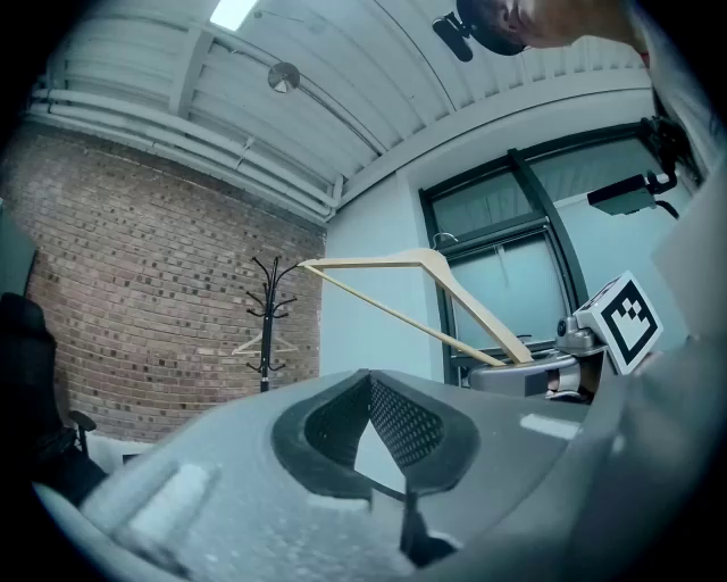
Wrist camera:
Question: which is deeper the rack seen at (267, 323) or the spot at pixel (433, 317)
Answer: spot at pixel (433, 317)

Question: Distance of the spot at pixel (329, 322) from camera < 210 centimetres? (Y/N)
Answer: Y.

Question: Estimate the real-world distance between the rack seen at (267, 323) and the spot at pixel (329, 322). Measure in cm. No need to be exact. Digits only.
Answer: 73

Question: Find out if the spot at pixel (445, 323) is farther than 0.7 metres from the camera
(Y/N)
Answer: Y.

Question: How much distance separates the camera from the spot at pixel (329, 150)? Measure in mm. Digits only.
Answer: 1336

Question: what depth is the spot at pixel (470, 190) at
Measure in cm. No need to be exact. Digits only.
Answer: 121

